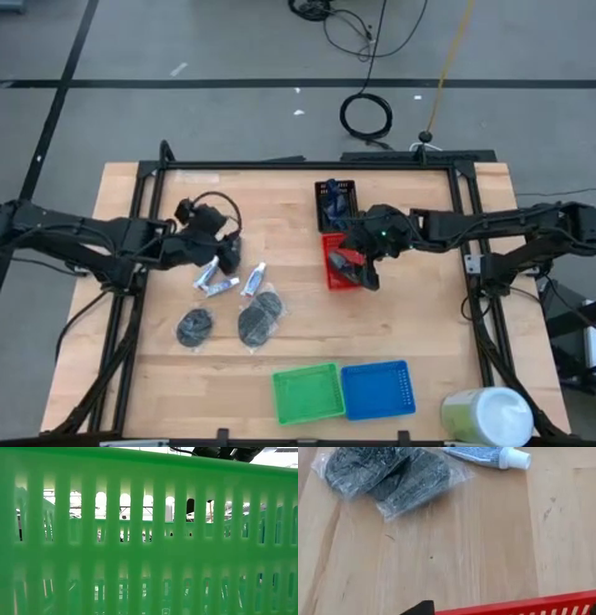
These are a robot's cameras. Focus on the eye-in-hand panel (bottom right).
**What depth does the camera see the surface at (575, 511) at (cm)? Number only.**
26.2

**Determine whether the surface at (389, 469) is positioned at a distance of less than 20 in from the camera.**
yes

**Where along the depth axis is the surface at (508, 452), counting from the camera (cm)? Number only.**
29.2

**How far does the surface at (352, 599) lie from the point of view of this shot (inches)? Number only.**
9.9

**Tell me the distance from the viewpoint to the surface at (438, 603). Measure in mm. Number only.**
237

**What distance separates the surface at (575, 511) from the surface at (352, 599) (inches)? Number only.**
8.3

